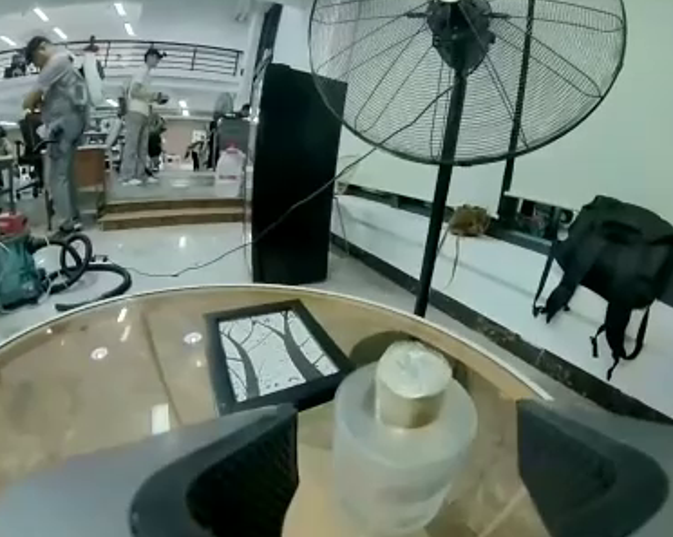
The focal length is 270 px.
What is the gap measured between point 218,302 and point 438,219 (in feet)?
1.924

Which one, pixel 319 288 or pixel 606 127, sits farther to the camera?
pixel 319 288

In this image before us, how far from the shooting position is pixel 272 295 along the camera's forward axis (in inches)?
15.52

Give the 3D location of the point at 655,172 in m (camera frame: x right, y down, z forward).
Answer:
(1.135, -0.369, 0.528)

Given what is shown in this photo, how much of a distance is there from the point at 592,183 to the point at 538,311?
1.985 feet

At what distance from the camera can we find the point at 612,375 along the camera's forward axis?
60.3cm

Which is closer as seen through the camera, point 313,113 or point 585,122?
point 585,122

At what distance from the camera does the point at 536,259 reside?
40.93 inches

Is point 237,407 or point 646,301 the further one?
point 646,301

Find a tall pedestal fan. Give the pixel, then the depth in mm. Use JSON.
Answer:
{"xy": [460, 29], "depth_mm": 479}

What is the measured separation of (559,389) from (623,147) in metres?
1.040

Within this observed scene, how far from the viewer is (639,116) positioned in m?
0.536

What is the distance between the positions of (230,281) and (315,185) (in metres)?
0.730

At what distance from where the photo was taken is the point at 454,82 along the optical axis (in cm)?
55.8

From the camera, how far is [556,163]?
90.2cm

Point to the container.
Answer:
(404, 427)

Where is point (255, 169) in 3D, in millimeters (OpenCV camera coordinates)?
(-381, -450, 1244)

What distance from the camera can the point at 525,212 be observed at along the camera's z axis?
1.165 m

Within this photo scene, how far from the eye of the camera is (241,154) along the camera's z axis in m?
3.302
